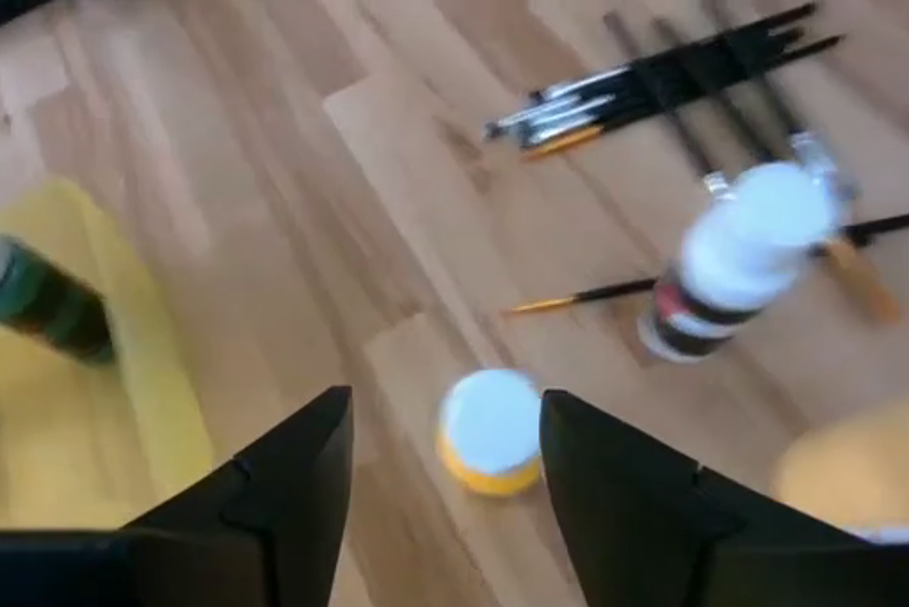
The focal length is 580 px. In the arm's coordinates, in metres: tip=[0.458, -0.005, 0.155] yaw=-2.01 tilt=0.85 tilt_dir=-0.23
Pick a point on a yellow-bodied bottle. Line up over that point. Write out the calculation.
Yellow-bodied bottle: at (491, 429)
Spot straight below the gripper: (480, 477)
Error right in the image ≈ 0.004 m
Error up in the image ≈ 0.012 m
Image right, in the arm's axes = (cos(yaw), sin(yaw)) = (cos(-2.01), sin(-2.01)) = (-0.425, -0.905)
Image up, in the arm's axes = (-sin(yaw), cos(yaw)) = (0.905, -0.425)
Move = error right · image right + error up · image up = 0.004 · (-0.425, -0.905) + 0.012 · (0.905, -0.425) = (0.009, -0.009) m
New position = tip + move = (0.458, -0.005) + (0.009, -0.009) = (0.467, -0.014) m
Length of the move = √(0.009² + (-0.009)²) = 0.013 m
Lined up before the move (within 0.02 m)? 0.013 < 0.02, so yes
